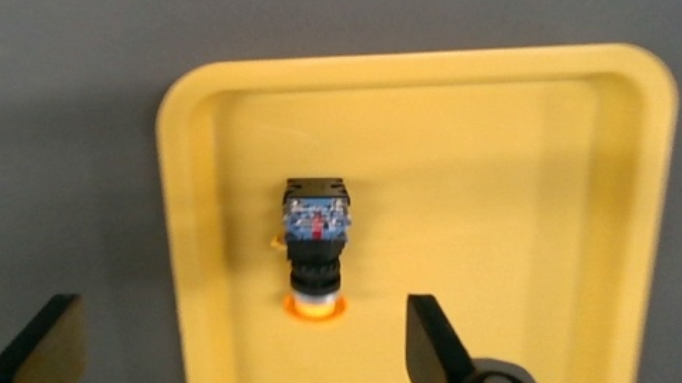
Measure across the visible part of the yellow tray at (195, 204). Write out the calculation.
True span ≈ 26.9 cm
Edge pixels: (172, 266), (656, 243)
Span in the image = √((656 - 172)² + (266 - 243)²) = 485 px
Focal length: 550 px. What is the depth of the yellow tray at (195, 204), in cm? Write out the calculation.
Distance from the camera = focal length × true span / span in the image = 550 × 26.9 / 485 = 30.5 cm
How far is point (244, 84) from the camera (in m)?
0.28
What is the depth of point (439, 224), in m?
0.33
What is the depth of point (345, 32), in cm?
29.9
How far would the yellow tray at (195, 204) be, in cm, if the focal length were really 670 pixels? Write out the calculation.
Distance from the camera = focal length × true span / span in the image = 670 × 26.9 / 485 = 37.2 cm
